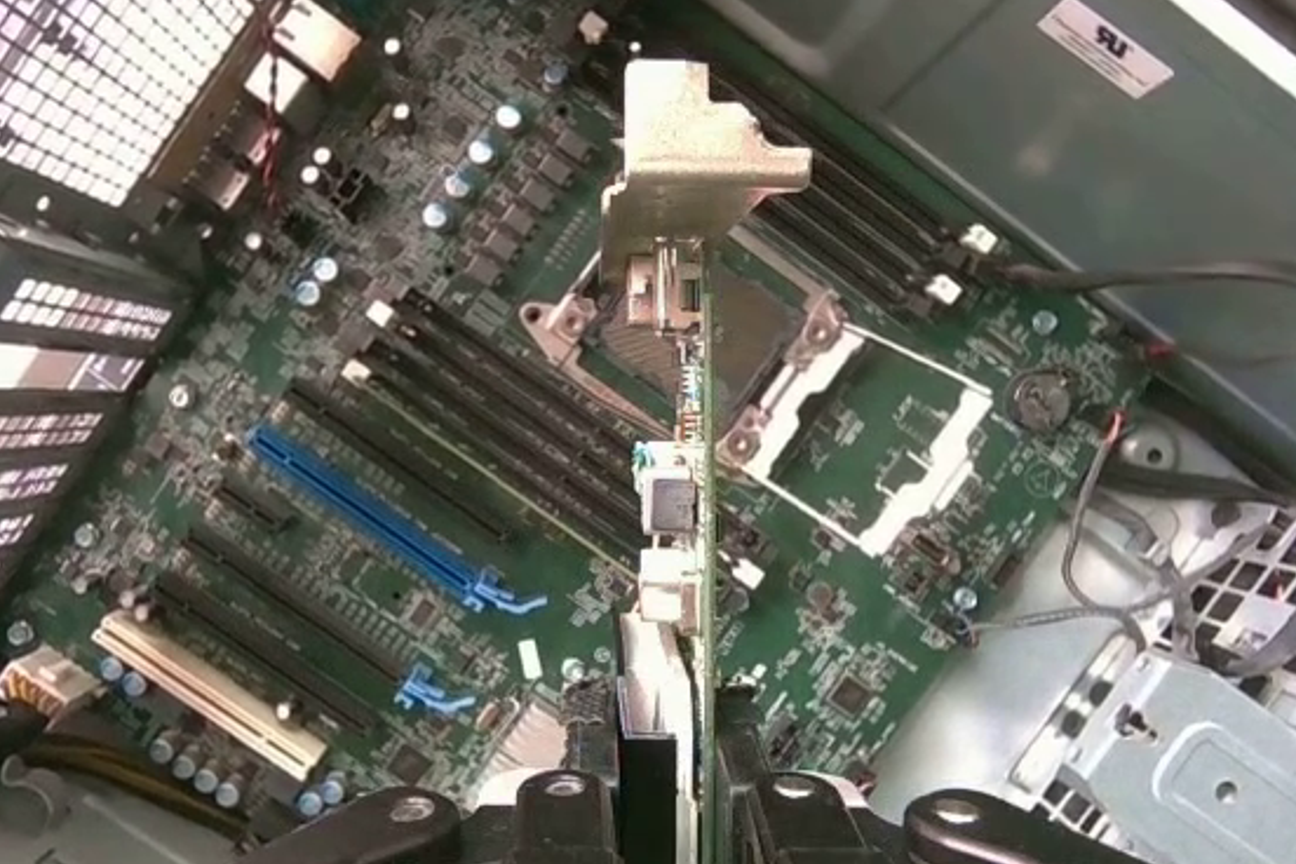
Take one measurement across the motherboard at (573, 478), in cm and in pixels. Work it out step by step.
Actual span ~ 29.2 cm
Endpoints: (213, 229), (906, 709)
Span in the image = sqrt((906 - 213)**2 + (709 - 229)**2) = 843 px
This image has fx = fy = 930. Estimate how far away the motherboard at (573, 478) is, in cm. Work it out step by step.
Distance = focal length * actual span / span in the image = 930 * 29.2 / 843 = 32.2 cm
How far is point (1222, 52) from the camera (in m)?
0.178
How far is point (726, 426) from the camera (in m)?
0.319
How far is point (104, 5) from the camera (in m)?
0.218
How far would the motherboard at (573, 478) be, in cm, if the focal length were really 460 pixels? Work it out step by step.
Distance = focal length * actual span / span in the image = 460 * 29.2 / 843 = 15.9 cm
